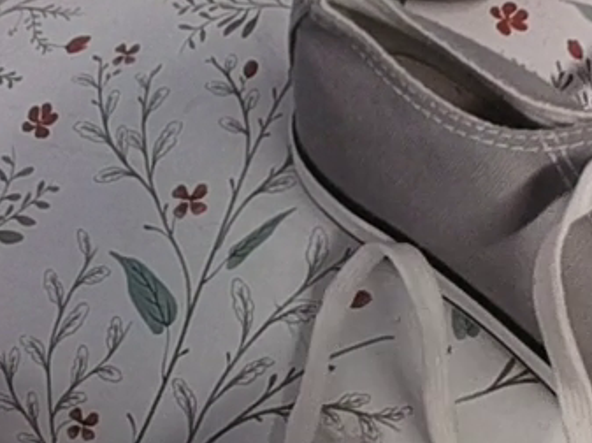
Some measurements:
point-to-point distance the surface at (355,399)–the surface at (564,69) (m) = 0.15
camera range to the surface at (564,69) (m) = 0.21
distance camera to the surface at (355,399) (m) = 0.18
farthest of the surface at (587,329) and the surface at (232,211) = surface at (232,211)
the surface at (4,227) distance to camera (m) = 0.22
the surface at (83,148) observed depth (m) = 0.22
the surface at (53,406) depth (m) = 0.19
